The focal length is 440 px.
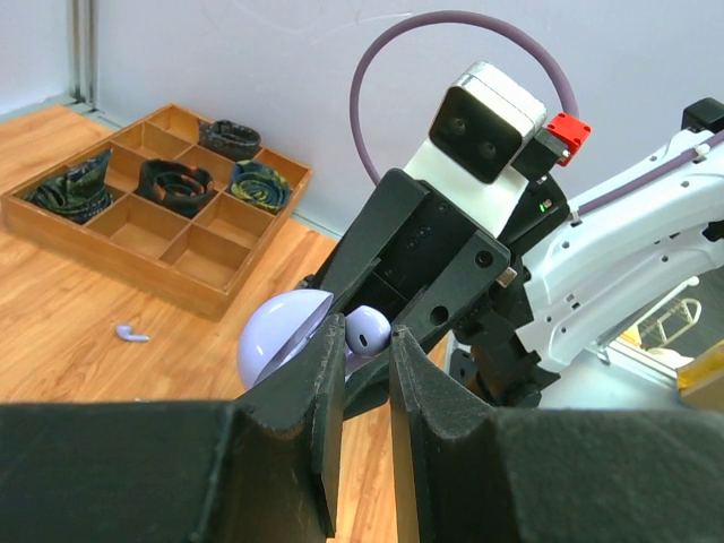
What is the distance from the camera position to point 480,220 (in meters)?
0.222

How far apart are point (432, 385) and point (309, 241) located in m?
0.623

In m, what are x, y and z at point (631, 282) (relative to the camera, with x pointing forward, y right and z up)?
(0.402, 0.241, -0.006)

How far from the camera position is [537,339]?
0.443m

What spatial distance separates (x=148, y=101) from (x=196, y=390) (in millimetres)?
566

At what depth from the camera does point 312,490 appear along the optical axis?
63 millimetres

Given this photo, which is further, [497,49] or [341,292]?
[497,49]

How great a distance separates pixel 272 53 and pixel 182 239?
1.101 ft

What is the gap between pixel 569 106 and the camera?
229 millimetres

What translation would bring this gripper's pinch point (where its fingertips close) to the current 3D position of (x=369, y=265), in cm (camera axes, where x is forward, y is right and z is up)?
(5.1, 0.1, 2.3)

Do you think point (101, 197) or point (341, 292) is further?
point (101, 197)

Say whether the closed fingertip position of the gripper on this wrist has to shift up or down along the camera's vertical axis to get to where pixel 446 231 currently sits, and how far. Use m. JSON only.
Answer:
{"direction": "up", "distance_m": 0.040}

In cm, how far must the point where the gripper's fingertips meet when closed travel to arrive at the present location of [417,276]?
8.0

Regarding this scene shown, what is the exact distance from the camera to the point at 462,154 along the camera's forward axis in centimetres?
21.5

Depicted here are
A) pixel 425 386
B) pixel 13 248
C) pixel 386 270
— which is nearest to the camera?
pixel 425 386

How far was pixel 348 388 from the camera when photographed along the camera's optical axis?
0.579 ft

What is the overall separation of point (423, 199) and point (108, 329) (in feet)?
1.315

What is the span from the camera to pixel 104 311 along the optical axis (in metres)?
0.471

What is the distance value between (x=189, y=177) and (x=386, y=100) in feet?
1.032

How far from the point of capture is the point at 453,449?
0.140ft

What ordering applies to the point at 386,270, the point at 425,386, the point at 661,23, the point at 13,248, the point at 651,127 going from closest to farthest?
the point at 425,386 → the point at 386,270 → the point at 13,248 → the point at 661,23 → the point at 651,127

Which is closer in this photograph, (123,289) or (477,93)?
(477,93)

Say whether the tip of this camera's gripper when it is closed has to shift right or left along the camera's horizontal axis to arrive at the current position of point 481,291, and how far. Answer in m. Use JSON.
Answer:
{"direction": "right", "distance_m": 0.052}

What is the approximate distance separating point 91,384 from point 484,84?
42.6 cm

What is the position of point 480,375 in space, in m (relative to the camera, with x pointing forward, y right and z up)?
(0.518, 0.131, -0.117)

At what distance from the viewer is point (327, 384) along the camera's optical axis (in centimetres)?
9.0

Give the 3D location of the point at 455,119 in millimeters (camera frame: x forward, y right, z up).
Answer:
(202, 40, 72)
